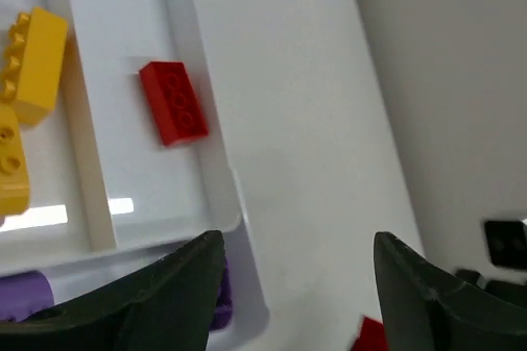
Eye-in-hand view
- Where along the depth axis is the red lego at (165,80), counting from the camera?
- About 316 millimeters from the camera.
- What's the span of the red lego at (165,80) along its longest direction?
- Roughly 65 millimeters at its longest.
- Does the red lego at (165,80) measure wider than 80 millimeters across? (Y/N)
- N
